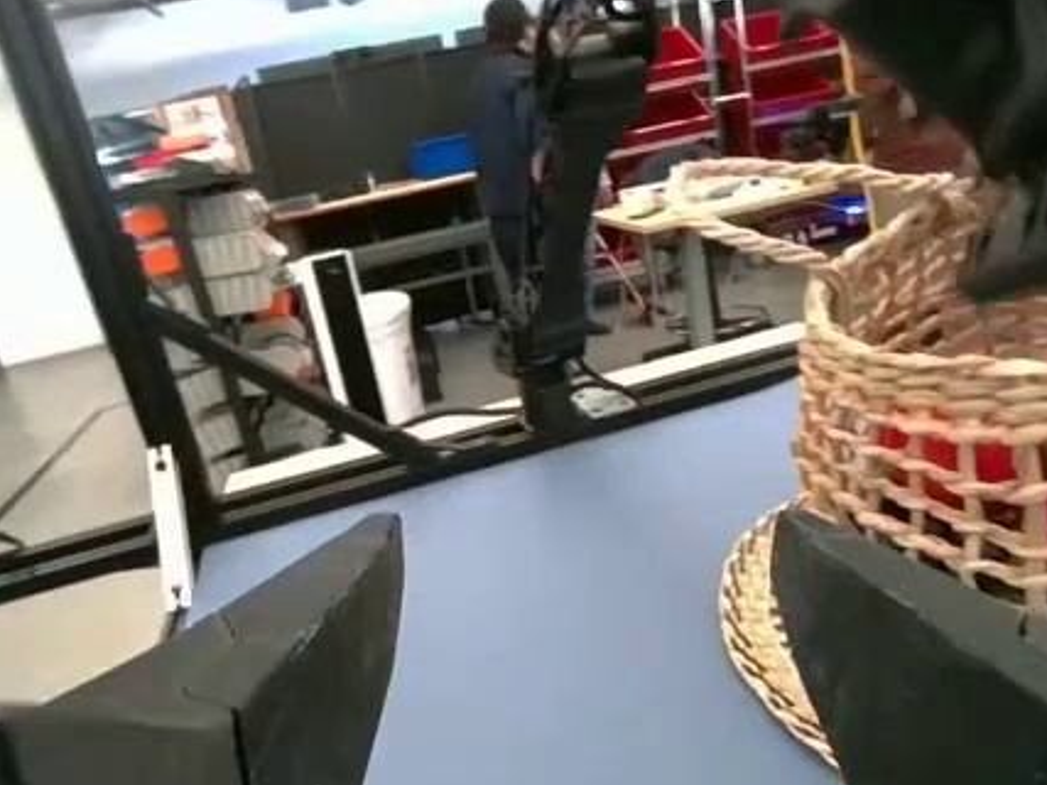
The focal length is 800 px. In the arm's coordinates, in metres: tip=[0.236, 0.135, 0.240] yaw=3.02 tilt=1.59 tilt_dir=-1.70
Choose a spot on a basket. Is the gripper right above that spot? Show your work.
Basket: at (1040, 437)
Going straight down, the gripper lands: below the picture
Offset right in the picture: about 0.164 m
Offset up in the picture: about 0.171 m
Picture right, in the arm's axes = (cos(yaw), sin(yaw)) = (cos(3.02), sin(3.02)) = (-0.993, 0.121)
Picture up, in the arm's axes = (-sin(yaw), cos(yaw)) = (-0.121, -0.993)
Move = offset right * picture right + offset up * picture up = 0.164 * (-0.993, 0.121) + 0.171 * (-0.121, -0.993) = (-0.184, -0.150) m
Target = tip + move = (0.236, 0.135) + (-0.184, -0.150) = (0.052, -0.015) m
Length of the move = sqrt((-0.184)^2 + (-0.150)^2) = 0.237 m
Lined up (within 0.02 m)? 0.237 >= 0.02, so no
